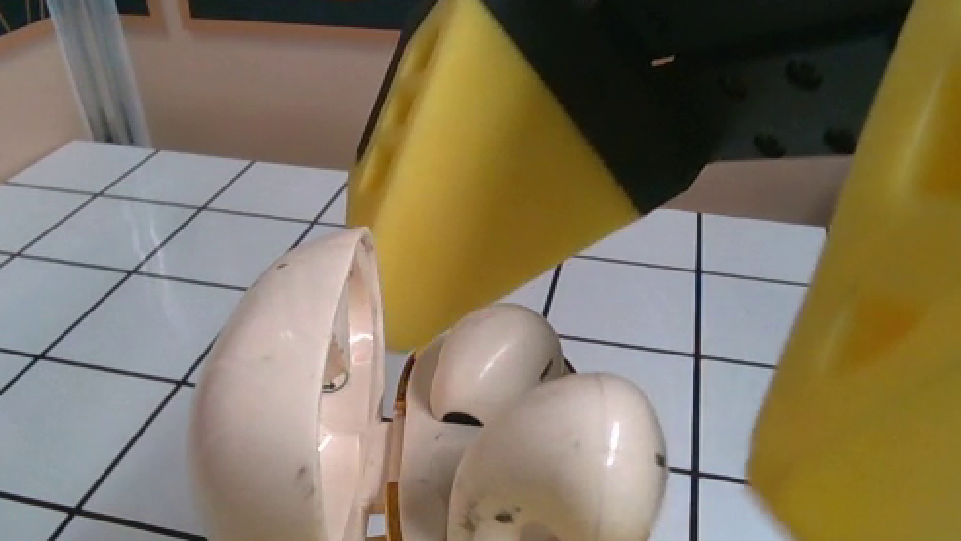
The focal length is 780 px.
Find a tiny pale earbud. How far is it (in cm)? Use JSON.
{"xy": [567, 463], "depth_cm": 5.8}
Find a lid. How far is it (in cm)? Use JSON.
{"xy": [286, 440], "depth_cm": 5.9}
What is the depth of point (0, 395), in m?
0.452
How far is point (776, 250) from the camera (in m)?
0.584
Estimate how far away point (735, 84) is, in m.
0.144
